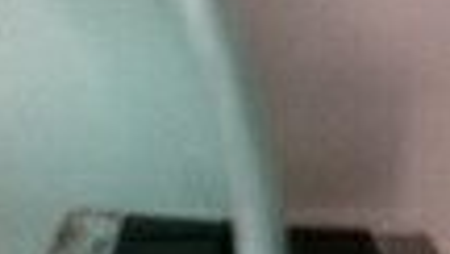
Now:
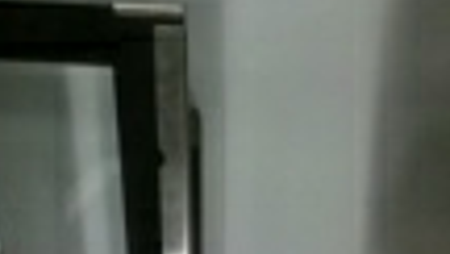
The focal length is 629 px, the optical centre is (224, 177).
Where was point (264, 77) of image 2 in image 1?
out of view
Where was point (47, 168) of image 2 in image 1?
out of view
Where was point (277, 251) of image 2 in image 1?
out of view
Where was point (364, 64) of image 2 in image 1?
out of view
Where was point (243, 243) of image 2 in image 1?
out of view
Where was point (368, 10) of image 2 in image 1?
out of view
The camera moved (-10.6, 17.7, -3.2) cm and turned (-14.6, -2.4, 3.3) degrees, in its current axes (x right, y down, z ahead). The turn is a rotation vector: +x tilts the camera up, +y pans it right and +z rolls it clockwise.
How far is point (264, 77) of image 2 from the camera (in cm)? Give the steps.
Match in image 1: out of view, so can't triangulate
Estimated depth ≈ 29.8 cm
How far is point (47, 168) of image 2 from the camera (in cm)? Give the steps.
Match in image 1: out of view, so can't triangulate
Estimated depth ≈ 31.5 cm
